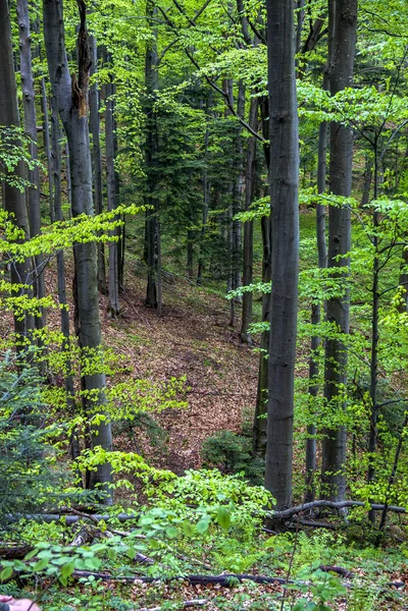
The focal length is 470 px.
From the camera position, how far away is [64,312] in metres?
9.90

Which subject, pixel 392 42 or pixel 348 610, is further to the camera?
pixel 392 42

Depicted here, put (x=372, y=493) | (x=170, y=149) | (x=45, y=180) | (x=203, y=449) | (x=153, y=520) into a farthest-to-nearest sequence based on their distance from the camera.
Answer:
(x=45, y=180)
(x=170, y=149)
(x=203, y=449)
(x=372, y=493)
(x=153, y=520)

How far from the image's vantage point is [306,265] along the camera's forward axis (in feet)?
92.3

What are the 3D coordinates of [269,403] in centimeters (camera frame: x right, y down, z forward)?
(73, 109, 516)

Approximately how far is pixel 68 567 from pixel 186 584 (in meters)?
2.49

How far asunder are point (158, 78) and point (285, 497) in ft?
51.5

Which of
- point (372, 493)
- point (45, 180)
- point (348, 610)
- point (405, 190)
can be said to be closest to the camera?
point (348, 610)

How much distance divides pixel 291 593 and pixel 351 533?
7.93 ft

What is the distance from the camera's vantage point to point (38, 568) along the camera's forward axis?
61.6 inches

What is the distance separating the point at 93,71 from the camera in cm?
1402

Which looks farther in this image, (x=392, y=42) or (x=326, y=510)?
(x=326, y=510)

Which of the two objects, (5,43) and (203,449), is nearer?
(5,43)

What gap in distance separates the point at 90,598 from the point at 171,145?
587 inches

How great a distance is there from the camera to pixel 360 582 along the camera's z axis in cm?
373

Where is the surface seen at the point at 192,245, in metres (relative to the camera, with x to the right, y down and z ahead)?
(-0.56, -2.83, 22.03)

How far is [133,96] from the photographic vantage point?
586 inches

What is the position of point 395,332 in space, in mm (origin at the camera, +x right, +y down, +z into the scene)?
(2198, 311, 5348)

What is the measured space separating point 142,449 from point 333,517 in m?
5.50

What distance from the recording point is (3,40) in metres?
7.86

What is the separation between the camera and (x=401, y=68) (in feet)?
17.7

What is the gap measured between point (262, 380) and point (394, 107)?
6.07 meters

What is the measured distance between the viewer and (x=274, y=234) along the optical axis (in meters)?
5.02
